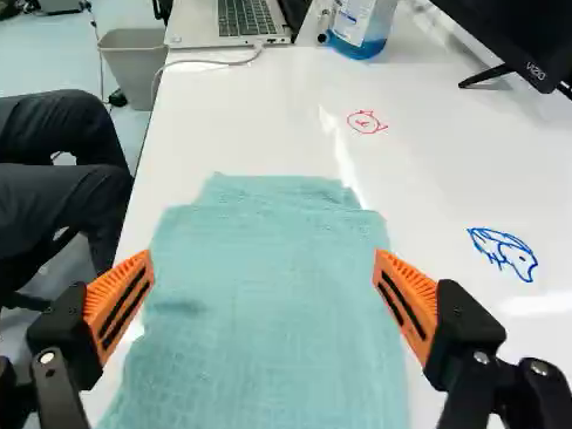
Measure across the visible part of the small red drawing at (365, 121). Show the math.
Actual size ≈ 4.1 cm
Endpoints: (347, 121), (379, 121)
Size in the image = 379 - 347 = 32 px
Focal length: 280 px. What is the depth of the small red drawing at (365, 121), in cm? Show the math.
Depth = focal length · actual size / size in the image = 280 · 4.1 / 32 = 35.9 cm
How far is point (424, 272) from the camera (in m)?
0.234
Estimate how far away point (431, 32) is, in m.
0.536
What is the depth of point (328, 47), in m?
0.494
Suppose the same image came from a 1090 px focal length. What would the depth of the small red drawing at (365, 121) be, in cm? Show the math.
Depth = focal length · actual size / size in the image = 1090 · 4.1 / 32 = 139.7 cm
